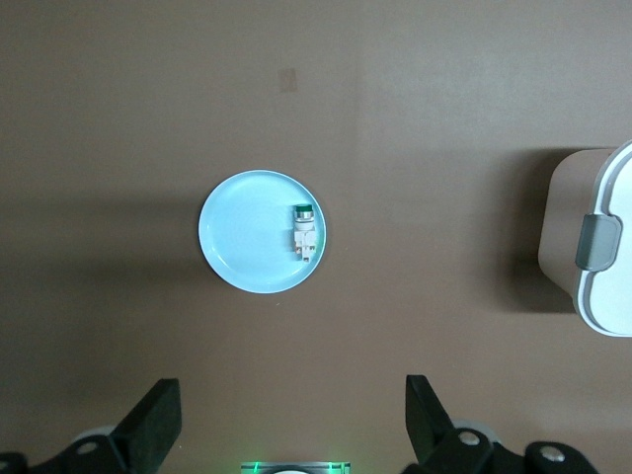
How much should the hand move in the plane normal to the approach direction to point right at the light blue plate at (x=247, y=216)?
9.6 cm left; 6.3 cm up.

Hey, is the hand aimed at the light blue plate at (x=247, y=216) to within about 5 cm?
No.

